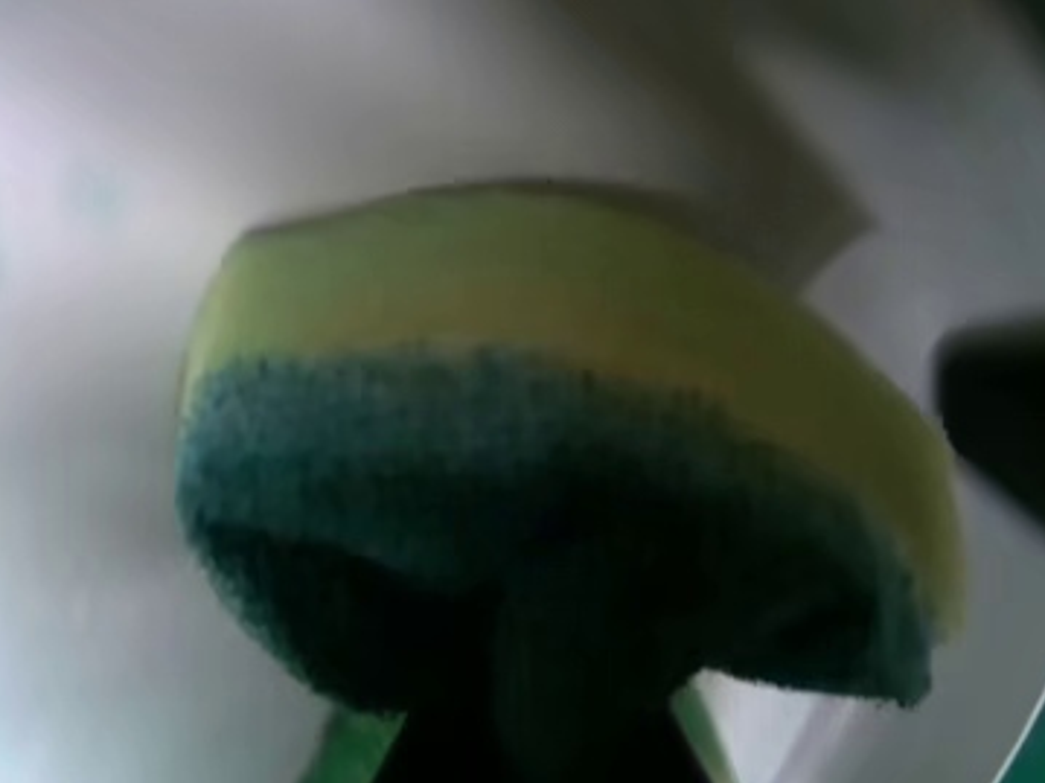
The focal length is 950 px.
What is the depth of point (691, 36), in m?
0.09
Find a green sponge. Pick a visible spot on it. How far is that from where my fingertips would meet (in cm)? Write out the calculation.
Where the fingertips would meet: pixel (540, 671), depth ≈ 9.5 cm
Green sponge: pixel (563, 481), depth ≈ 8.4 cm
Forward = object depth - fingertip depth = 8.4 - 9.5 = -1.1 cm
Right of the fingertips ≈ 0.2 cm
Down from the fingertips ≈ -2.1 cm
Straight-line distance = √(forward² + right² + down²) = √((-1.1)² + 0.2² + (-2.1)²) = 2.4 cm
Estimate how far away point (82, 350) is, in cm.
7.5
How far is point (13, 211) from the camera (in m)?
0.07
